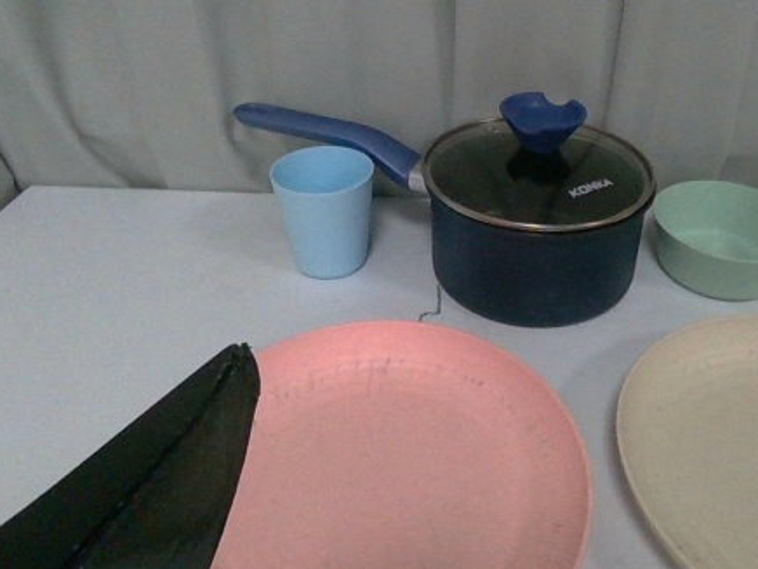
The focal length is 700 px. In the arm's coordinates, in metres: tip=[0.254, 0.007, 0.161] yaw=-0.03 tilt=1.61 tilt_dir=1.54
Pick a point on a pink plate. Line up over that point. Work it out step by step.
Pink plate: at (418, 465)
Going straight down, the gripper lands: below the image
Error right in the image ≈ -0.024 m
Error up in the image ≈ 0.199 m
Image right, in the arm's axes = (cos(yaw), sin(yaw)) = (cos(-0.03), sin(-0.03)) = (1.000, -0.030)
Image up, in the arm's axes = (-sin(yaw), cos(yaw)) = (0.030, 1.000)
Move = error right · image right + error up · image up = -0.024 · (1.000, -0.030) + 0.199 · (0.030, 1.000) = (-0.018, 0.200) m
Goal = tip + move = (0.254, 0.007) + (-0.018, 0.200) = (0.236, 0.207) m
Distance to move = √((-0.018)² + 0.200²) = 0.201 m
Lined up before moving (within 0.02 m)? 0.201 ≥ 0.02, so no
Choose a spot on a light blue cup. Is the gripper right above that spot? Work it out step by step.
Light blue cup: at (341, 225)
Going straight down, the gripper lands: below the image
Error right in the image ≈ -0.090 m
Error up in the image ≈ 0.369 m
Image right, in the arm's axes = (cos(yaw), sin(yaw)) = (cos(-0.03), sin(-0.03)) = (1.000, -0.030)
Image up, in the arm's axes = (-sin(yaw), cos(yaw)) = (0.030, 1.000)
Move = error right · image right + error up · image up = -0.090 · (1.000, -0.030) + 0.369 · (0.030, 1.000) = (-0.079, 0.372) m
Goal = tip + move = (0.254, 0.007) + (-0.079, 0.372) = (0.175, 0.379) m
Distance to move = √((-0.079)² + 0.372²) = 0.380 m
Lined up (within 0.02 m)? 0.380 ≥ 0.02, so no
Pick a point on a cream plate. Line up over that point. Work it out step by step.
Cream plate: at (727, 463)
Going straight down, the gripper lands: below the image
Error right in the image ≈ 0.152 m
Error up in the image ≈ 0.199 m
Image right, in the arm's axes = (cos(yaw), sin(yaw)) = (cos(-0.03), sin(-0.03)) = (1.000, -0.030)
Image up, in the arm's axes = (-sin(yaw), cos(yaw)) = (0.030, 1.000)
Move = error right · image right + error up · image up = 0.152 · (1.000, -0.030) + 0.199 · (0.030, 1.000) = (0.158, 0.194) m
Goal = tip + move = (0.254, 0.007) + (0.158, 0.194) = (0.412, 0.201) m
Distance to move = √(0.158² + 0.194²) = 0.250 m
Lined up before moving (within 0.02 m)? 0.250 ≥ 0.02, so no
